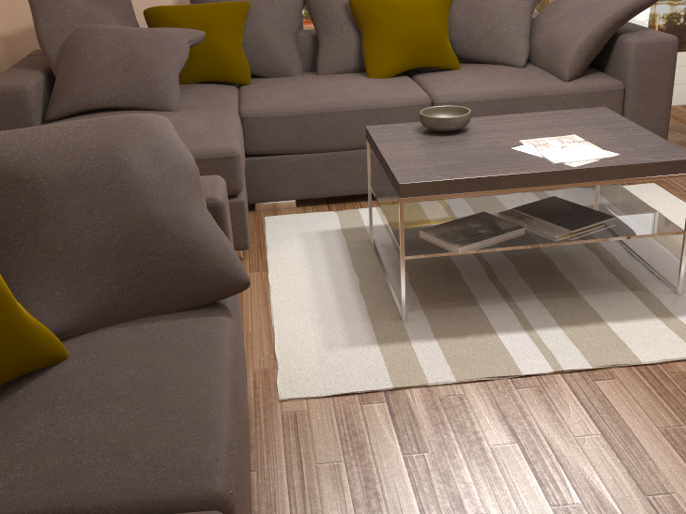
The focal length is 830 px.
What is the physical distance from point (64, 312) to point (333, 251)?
6.63 feet

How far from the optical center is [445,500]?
2.25m

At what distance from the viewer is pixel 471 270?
3605 mm

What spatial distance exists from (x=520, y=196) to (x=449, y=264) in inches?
16.8

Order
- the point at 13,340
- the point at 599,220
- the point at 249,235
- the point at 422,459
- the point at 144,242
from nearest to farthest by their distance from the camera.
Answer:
1. the point at 13,340
2. the point at 144,242
3. the point at 422,459
4. the point at 599,220
5. the point at 249,235

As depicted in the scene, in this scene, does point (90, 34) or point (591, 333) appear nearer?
point (591, 333)

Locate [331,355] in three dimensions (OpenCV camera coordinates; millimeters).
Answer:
(-41, 352, 2979)

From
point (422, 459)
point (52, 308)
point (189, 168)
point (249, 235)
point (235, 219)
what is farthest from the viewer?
point (249, 235)

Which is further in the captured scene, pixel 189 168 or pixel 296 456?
pixel 296 456

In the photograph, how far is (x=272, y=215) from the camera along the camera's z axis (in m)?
4.38

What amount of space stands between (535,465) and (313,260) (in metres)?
1.67

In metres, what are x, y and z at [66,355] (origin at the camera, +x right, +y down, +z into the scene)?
(-0.63, 0.22, 1.87)

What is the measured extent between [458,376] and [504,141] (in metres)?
1.10

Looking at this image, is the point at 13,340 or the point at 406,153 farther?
the point at 406,153

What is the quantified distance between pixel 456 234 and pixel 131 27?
2228 millimetres

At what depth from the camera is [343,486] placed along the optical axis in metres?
2.32

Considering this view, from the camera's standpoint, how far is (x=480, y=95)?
14.2ft

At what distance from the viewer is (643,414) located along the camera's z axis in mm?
2576

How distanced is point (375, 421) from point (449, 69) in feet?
9.09

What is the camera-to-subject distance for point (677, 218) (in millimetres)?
4045

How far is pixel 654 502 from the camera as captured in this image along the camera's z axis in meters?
2.21

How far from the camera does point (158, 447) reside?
1.58 m

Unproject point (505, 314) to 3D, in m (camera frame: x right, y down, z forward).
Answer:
(0.62, 0.22, 3.20)
